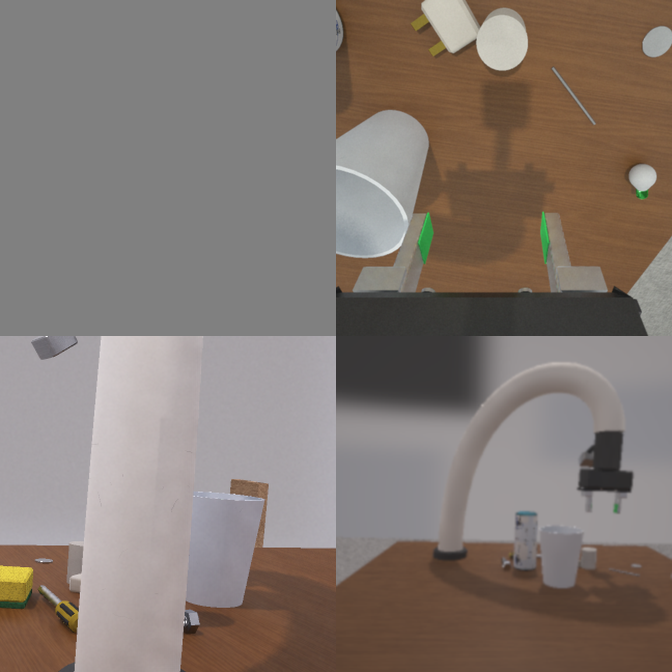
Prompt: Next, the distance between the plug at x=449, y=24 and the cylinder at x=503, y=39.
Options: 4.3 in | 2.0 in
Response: 2.0 in

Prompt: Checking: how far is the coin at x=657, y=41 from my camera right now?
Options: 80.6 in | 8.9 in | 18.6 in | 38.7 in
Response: 8.9 in

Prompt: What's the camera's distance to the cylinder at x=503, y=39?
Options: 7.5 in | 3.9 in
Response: 7.5 in

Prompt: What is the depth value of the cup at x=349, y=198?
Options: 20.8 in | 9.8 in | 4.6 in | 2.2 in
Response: 9.8 in

